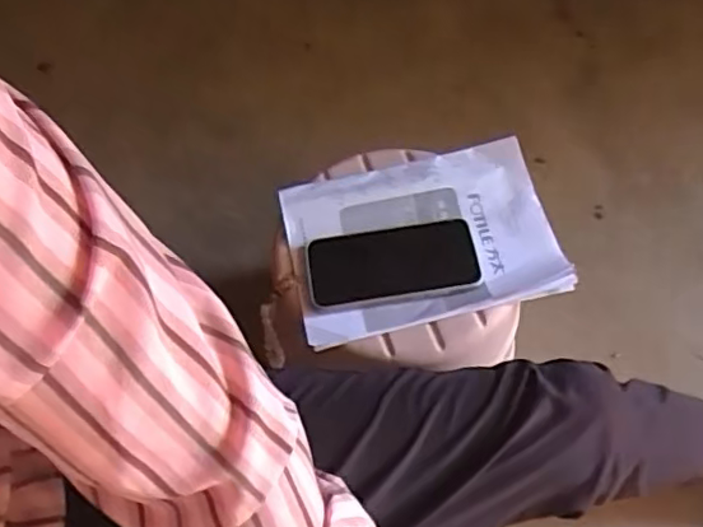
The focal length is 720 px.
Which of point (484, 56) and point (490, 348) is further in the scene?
point (484, 56)

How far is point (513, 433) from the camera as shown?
508 mm

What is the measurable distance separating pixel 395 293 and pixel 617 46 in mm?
776

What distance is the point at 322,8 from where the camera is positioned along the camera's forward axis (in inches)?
51.06

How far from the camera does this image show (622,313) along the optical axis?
0.949 m

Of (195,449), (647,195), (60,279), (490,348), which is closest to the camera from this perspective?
(60,279)

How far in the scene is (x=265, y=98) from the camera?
4.792 ft

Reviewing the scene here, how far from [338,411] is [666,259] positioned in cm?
67.5

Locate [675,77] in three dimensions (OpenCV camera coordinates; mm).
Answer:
(511, -294, 1103)

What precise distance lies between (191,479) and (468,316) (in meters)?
0.407

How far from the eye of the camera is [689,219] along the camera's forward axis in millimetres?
1020

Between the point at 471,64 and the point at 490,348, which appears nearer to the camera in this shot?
the point at 490,348

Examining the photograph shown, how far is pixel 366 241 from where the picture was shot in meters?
0.720

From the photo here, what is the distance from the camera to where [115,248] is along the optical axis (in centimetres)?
25.5

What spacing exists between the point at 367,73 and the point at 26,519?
3.161 ft

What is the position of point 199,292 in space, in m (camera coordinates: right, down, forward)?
(-0.067, 0.013, 0.323)

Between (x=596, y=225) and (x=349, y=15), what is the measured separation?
1.825 ft

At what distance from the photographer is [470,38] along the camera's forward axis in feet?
3.900

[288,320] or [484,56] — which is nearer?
[288,320]

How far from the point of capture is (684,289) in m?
0.967

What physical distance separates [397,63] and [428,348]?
67.2 centimetres

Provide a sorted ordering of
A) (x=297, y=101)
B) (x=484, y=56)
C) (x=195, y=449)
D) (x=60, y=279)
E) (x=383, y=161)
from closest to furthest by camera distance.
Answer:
1. (x=60, y=279)
2. (x=195, y=449)
3. (x=383, y=161)
4. (x=484, y=56)
5. (x=297, y=101)

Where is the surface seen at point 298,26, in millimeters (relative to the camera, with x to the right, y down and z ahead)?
(-97, -442, 1343)
